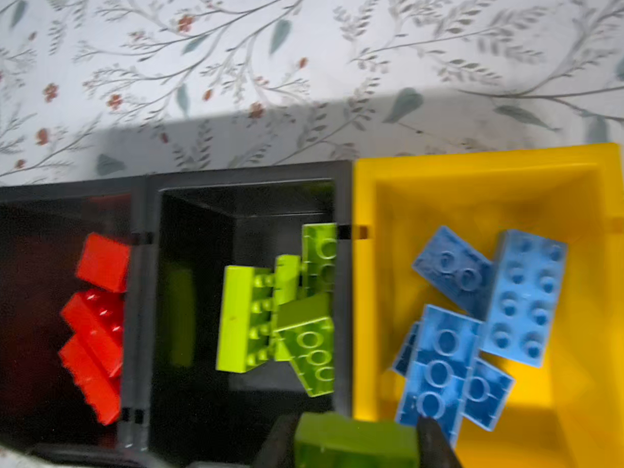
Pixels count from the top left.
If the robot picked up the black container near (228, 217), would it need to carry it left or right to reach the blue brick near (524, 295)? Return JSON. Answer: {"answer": "right"}
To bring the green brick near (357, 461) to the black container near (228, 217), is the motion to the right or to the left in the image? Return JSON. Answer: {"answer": "left"}
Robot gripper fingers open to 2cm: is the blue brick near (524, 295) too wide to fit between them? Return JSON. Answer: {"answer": true}
